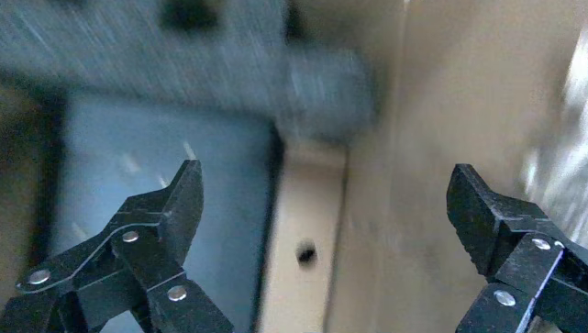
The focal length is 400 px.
> Estimate the distance that separates the box at (x=307, y=249) and point (x=202, y=125). Roughly is fine.
0.13 m.
> quick q: point (x=148, y=28) farther from cam than the box at (x=307, y=249)? Reply YES or NO.
NO.
> Estimate the distance between the camera and point (x=48, y=179). Roughly is fine.
0.31 m.
> What's the camera depth reading for point (x=202, y=125)? Roughly is fine.
0.31 m.
